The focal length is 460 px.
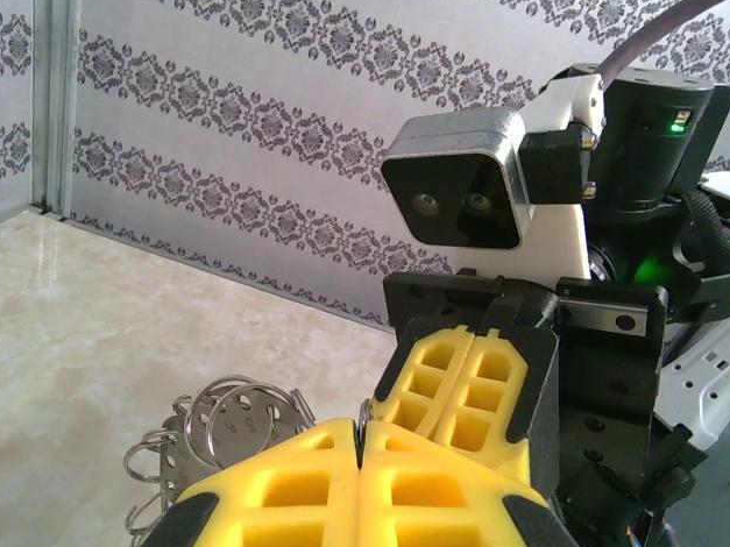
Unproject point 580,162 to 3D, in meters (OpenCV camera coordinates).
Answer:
(0.061, -0.031, 0.130)

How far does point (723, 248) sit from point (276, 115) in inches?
21.50

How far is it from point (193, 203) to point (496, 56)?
47.2 cm

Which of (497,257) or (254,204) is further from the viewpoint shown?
(254,204)

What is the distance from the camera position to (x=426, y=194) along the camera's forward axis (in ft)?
0.495

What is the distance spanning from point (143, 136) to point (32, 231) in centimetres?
19.5

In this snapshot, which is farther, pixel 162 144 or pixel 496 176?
pixel 162 144

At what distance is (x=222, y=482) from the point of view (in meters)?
0.067

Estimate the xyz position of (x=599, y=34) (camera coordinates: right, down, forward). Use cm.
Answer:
(28.7, -29.4, 56.5)

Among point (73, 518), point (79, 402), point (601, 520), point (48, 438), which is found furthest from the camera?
point (601, 520)

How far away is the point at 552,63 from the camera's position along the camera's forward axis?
581 mm

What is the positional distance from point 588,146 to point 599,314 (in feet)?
0.194

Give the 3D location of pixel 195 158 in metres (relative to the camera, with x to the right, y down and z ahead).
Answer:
(-0.248, -0.167, 0.663)

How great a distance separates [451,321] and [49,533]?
321mm

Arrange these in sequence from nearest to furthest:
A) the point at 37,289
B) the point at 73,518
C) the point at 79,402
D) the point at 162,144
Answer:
the point at 73,518 < the point at 79,402 < the point at 37,289 < the point at 162,144

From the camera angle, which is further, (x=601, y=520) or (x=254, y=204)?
(x=254, y=204)

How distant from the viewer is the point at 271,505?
7.1 cm

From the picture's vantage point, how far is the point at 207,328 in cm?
53.6

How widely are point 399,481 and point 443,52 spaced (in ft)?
1.993

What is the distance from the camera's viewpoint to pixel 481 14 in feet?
1.844

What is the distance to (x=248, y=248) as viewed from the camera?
72.0 cm

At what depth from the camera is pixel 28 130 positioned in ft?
2.035

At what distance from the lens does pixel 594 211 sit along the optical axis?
20.5cm
